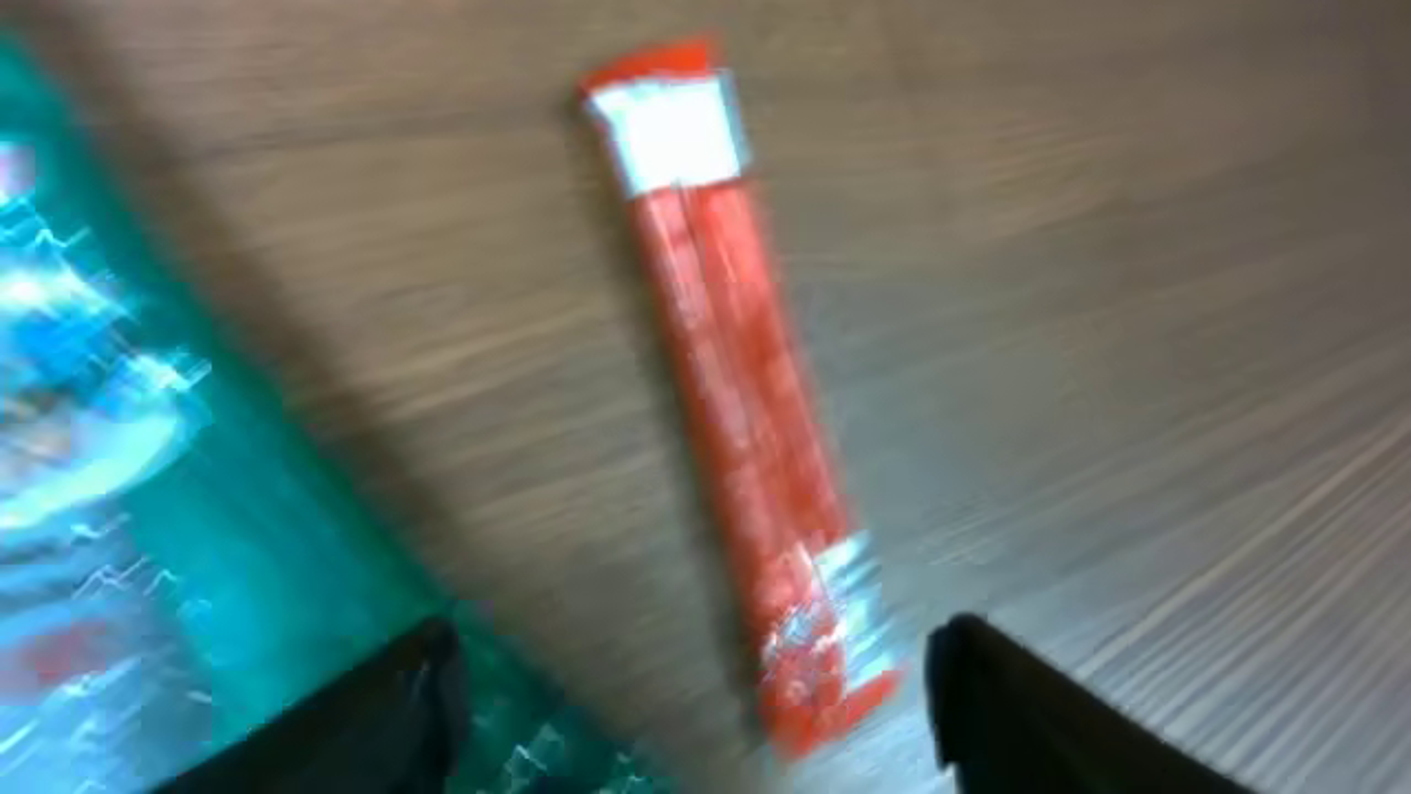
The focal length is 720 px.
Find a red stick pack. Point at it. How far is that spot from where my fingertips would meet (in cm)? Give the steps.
Where the fingertips would meet: pixel (700, 651), depth: about 9.5 cm
Red stick pack: pixel (739, 398), depth: about 15.1 cm
Forward = object depth - fingertip depth = 15.1 - 9.5 = 5.6 cm
Right of the fingertips: about 0.8 cm
Down from the fingertips: about -3.4 cm
Total distance = sqrt(forward^2 + right^2 + down^2) = sqrt(5.6^2 + 0.8^2 + (-3.4)^2) = 6.6 cm
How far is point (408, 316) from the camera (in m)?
0.135
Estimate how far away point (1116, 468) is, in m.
0.213
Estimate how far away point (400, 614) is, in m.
0.109
